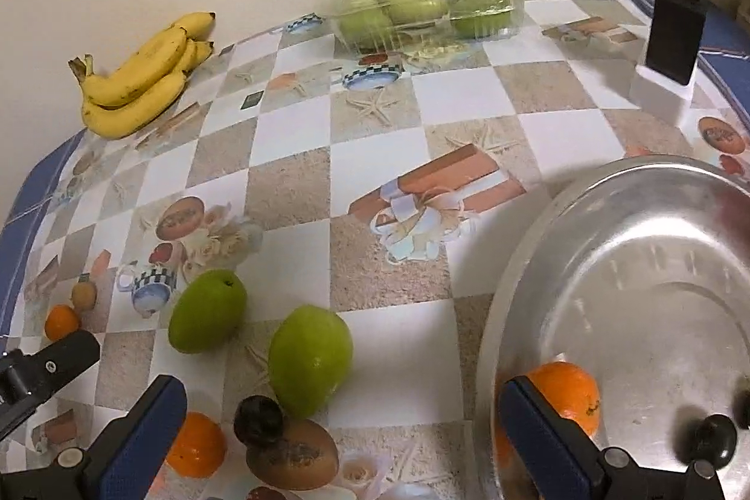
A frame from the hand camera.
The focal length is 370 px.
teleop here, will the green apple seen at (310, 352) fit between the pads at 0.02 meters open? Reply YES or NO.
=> NO.
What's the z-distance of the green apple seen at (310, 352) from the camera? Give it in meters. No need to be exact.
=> I'd estimate 0.16 meters.
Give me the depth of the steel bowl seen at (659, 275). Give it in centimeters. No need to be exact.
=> About 14 centimeters from the camera.
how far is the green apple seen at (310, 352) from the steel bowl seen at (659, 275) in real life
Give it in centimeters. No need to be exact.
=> Roughly 19 centimeters in a straight line.
